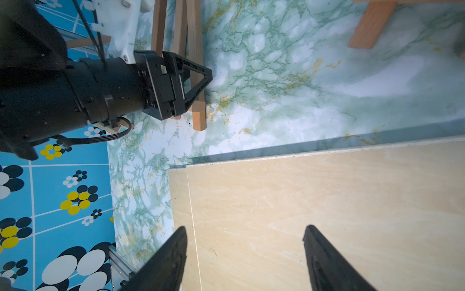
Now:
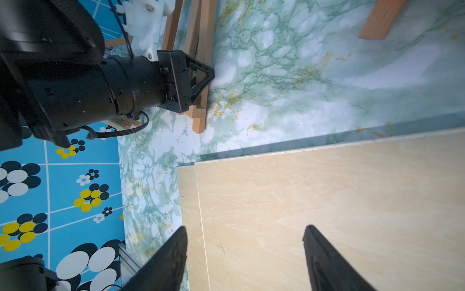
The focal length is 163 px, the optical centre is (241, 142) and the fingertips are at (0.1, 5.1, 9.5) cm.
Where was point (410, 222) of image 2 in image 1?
[394, 228]
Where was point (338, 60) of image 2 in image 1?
[328, 67]
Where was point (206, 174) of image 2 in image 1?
[198, 177]
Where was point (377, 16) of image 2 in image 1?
[365, 25]
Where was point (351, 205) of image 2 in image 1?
[339, 211]
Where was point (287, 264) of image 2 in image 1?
[277, 267]
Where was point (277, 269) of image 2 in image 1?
[268, 272]
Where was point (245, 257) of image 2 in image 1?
[237, 260]
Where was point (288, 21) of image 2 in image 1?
[279, 25]
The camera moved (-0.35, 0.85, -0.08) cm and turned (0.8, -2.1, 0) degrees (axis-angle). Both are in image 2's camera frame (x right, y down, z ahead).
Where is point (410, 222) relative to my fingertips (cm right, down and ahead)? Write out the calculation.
In image 1: (394, 228)
Lens distortion: small, but non-square pixels can throw off triangulation
Depth ≈ 13.6 cm
Right of the camera ≈ 14.1 cm
Down from the camera ≈ 6.3 cm
From the fingertips = (right, down, depth) − fingertips = (14.1, 6.3, 13.6) − (0.1, 5.1, 9.5) = (14.0, 1.2, 4.1) cm
Between the fingers? no
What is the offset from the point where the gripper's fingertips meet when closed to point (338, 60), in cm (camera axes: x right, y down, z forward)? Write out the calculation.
In image 1: (328, 67)
Lens distortion: small
With the camera's turn undone = (328, 67) rotated by (-0.8, 2.1, 0) degrees = (335, 68)
Shift in y = 68 − 60 = 8 px, too small to triangulate
Depth ≈ 17.1 cm
Right of the camera ≈ 10.1 cm
Down from the camera ≈ -8.0 cm
From the fingertips = (right, down, depth) − fingertips = (10.1, -8.0, 17.1) − (0.1, 5.1, 9.5) = (10.0, -13.1, 7.6) cm
Between the fingers? no
